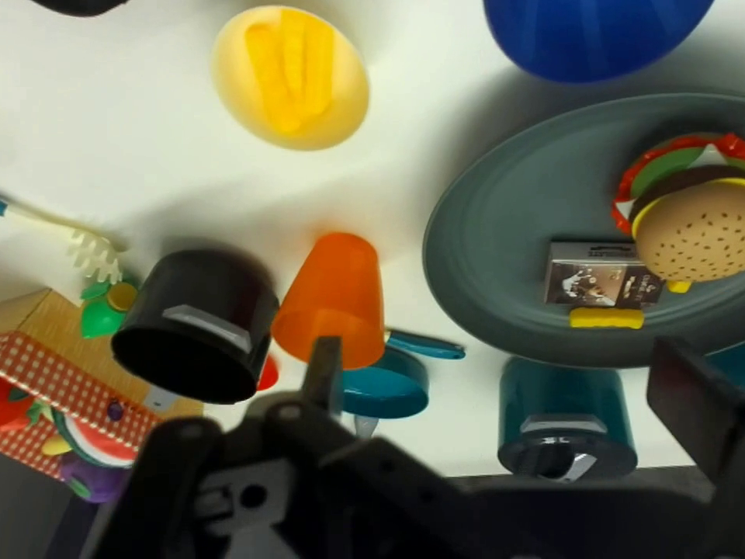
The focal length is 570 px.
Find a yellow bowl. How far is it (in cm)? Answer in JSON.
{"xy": [349, 96], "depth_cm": 30.4}
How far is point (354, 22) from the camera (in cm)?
30.0
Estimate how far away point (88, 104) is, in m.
0.362
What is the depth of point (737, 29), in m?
0.284
